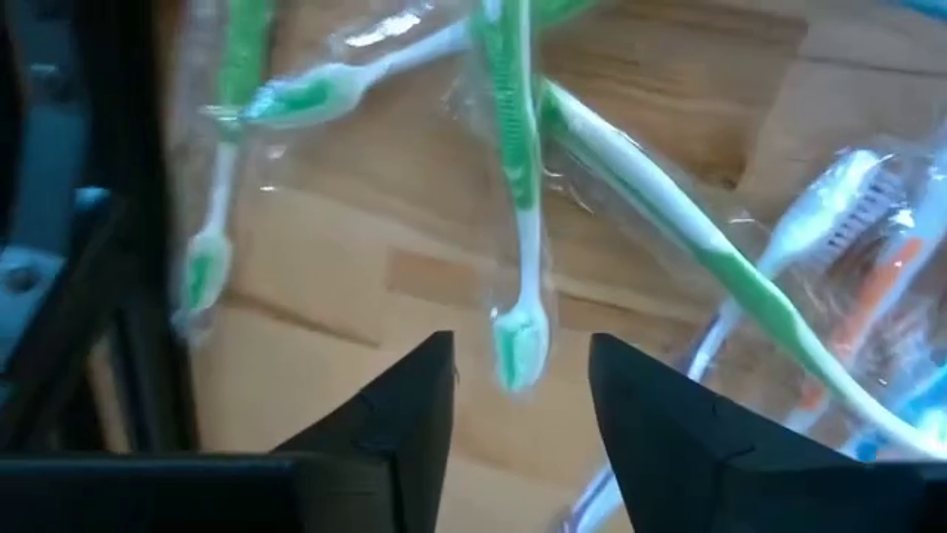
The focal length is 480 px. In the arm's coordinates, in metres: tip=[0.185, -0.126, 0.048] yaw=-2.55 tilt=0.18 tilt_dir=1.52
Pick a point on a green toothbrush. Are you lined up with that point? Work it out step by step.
Green toothbrush: at (523, 178)
Going straight down, the gripper lands at: (525, 260)
Error right in the image ≈ -0.002 m
Error up in the image ≈ 0.028 m
Image right, in the arm's axes = (cos(yaw), sin(yaw)) = (cos(-2.55), sin(-2.55)) = (-0.830, -0.558)
Image up, in the arm's axes = (-sin(yaw), cos(yaw)) = (0.558, -0.830)
Move = error right × image right + error up × image up = -0.002 × (-0.830, -0.558) + 0.028 × (0.558, -0.830) = (0.017, -0.022) m
New position = tip + move = (0.185, -0.126) + (0.017, -0.022) = (0.202, -0.148) m
Distance to move = √(0.017² + (-0.022)²) = 0.028 m
Lined up (within 0.02 m)? 0.028 ≥ 0.02, so no
